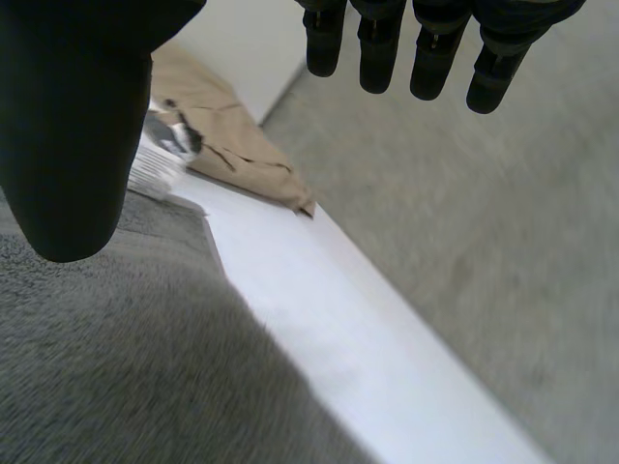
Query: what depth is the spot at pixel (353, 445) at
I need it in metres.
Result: 0.272 metres.
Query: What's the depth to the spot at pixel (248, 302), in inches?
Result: Depth: 13.0 inches.
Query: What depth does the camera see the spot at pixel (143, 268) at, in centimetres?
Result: 25.9 centimetres or so.
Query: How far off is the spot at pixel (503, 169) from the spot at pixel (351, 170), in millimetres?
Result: Approximately 288 millimetres.
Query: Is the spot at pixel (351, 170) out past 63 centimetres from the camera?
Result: Yes
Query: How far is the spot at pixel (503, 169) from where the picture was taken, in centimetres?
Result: It's roughly 62.2 centimetres from the lens.
